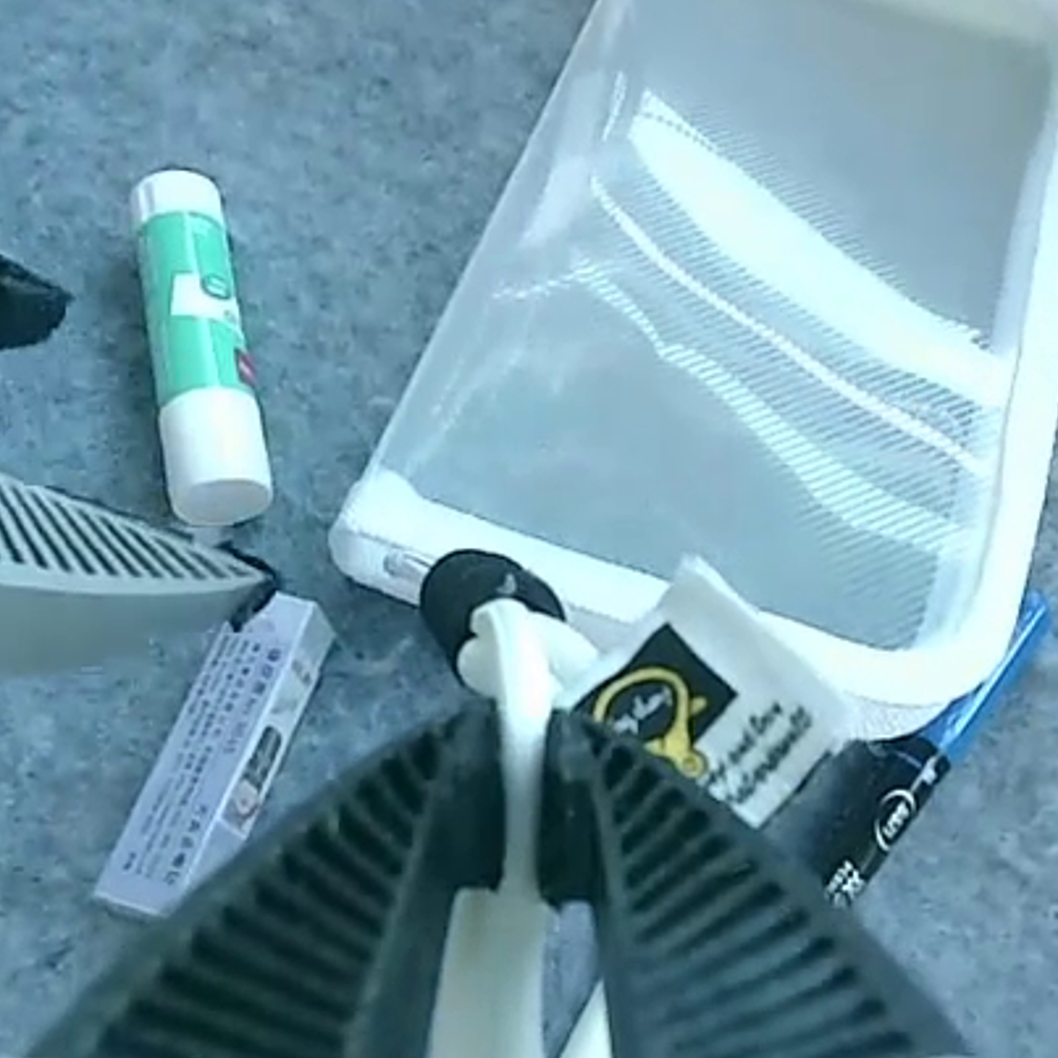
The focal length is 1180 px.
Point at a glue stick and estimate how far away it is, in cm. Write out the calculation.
Position in the image: (198, 350)
Edges: (151, 355), (245, 342)
Apparent size = √((245 - 151)² + (355 - 342)²) = 95 px
Actual size ≈ 1.9 cm
Distance = focal length × actual size / apparent size = 1180 × 1.9 / 95 = 23.6 cm
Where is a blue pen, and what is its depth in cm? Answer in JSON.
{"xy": [951, 728], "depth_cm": 22.5}
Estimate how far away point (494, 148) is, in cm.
29.5
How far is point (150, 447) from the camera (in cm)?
25.4
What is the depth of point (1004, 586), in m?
0.231
